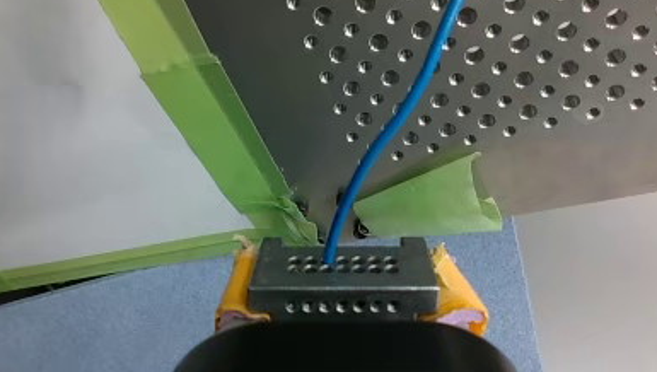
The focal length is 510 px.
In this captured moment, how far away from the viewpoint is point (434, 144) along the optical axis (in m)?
0.287

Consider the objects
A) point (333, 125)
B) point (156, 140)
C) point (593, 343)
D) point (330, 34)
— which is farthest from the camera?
point (593, 343)

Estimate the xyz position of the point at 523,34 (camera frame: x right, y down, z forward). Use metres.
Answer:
(0.088, -0.068, 0.234)

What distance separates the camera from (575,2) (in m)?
0.221

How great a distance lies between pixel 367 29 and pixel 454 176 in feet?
0.334

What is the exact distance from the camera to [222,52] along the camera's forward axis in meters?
0.254

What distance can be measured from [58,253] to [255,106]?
23.0cm

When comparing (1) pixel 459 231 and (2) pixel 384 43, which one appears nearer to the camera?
(2) pixel 384 43

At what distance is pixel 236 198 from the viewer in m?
0.335

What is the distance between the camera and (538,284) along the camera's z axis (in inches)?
17.82

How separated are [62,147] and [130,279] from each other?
0.139 metres

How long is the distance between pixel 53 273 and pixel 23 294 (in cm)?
5.2

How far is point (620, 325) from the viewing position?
0.495 m

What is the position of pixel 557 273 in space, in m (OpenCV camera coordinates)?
(0.197, 0.076, 0.442)

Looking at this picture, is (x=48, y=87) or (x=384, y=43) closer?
(x=384, y=43)

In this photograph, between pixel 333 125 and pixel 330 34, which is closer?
pixel 330 34

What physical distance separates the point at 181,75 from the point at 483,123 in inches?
6.30

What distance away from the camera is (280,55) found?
25.2 centimetres

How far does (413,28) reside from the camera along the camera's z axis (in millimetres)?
238

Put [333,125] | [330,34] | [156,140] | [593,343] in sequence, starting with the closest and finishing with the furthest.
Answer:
[330,34]
[333,125]
[156,140]
[593,343]

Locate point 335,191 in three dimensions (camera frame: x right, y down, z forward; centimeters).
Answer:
(0.4, 0.4, 31.9)

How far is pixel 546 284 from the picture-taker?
45.3 centimetres

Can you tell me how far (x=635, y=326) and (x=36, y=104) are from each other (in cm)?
53.7
